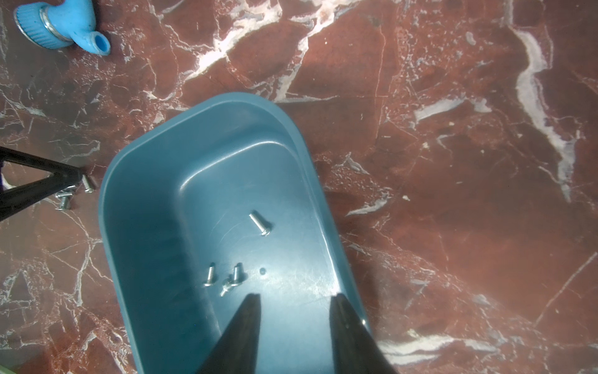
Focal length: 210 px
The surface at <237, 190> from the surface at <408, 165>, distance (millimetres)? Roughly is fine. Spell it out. one hundred forty-nine millimetres
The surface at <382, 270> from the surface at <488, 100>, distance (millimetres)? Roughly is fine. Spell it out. one hundred forty-two millimetres
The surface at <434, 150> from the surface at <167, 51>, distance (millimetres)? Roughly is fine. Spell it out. two hundred sixty-seven millimetres
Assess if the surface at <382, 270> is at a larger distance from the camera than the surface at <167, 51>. no
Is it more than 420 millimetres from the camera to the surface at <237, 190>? no
